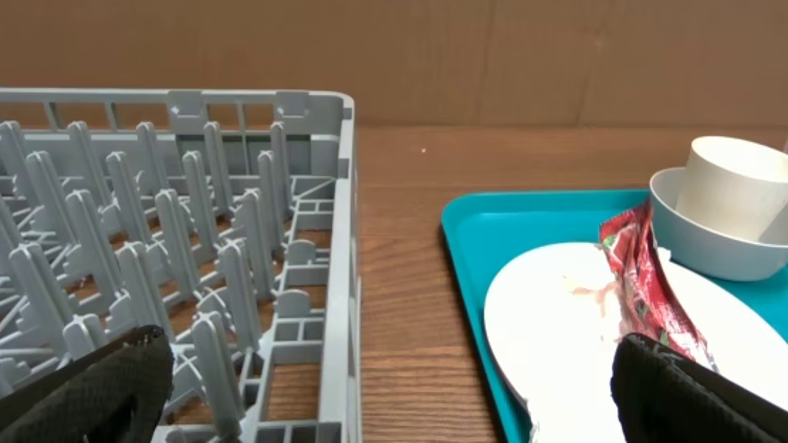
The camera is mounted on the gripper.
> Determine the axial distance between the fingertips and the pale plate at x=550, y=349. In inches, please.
About 5.5in.
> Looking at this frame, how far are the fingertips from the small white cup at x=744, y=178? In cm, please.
About 35.0cm.
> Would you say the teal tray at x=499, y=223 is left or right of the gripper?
Right.
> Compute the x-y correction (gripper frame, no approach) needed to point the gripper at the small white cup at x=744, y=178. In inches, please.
10.0in right; 2.6in down.
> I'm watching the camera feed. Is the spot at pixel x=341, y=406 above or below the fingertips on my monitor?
Below.
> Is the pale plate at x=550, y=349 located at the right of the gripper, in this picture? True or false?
True.
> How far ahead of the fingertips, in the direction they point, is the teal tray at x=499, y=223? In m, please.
About 0.293m.
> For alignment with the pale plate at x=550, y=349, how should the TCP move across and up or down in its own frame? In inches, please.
3.8in right; 5.6in down.
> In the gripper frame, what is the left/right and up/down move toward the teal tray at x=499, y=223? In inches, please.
3.7in right; 5.6in down.
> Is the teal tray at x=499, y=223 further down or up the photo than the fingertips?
Up.
